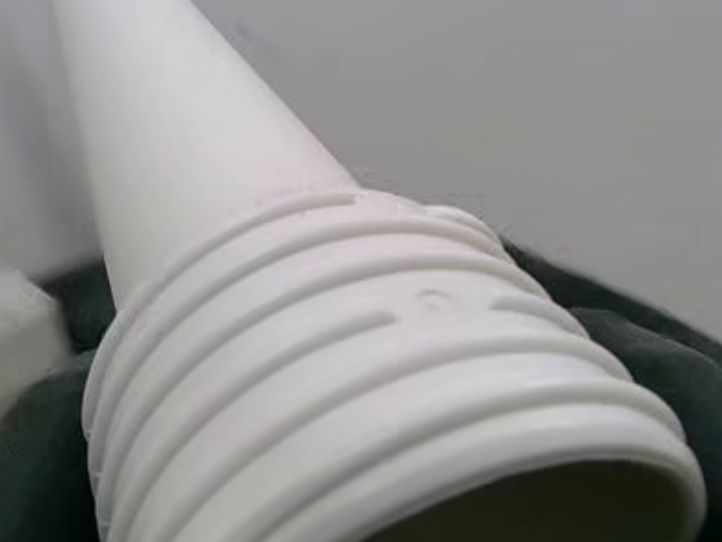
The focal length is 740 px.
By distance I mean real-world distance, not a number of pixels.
distance from the spot at pixel (201, 283) to the spot at pixel (225, 413) is roughly 11 mm
The distance separating the spot at pixel (369, 210) and the spot at pixel (81, 466) is roughly 35 mm.
The spot at pixel (81, 466) sits 64 mm from the camera.
The camera depth at the spot at pixel (201, 283) is 60 mm.
In this image, the depth of the spot at pixel (177, 177) is roughly 75 mm.
From the lens, the spot at pixel (241, 493) is about 56 mm away.
The spot at pixel (225, 413) lies at roughly 57 mm from the camera.
The range from the camera to the spot at pixel (166, 327) is 60 mm.
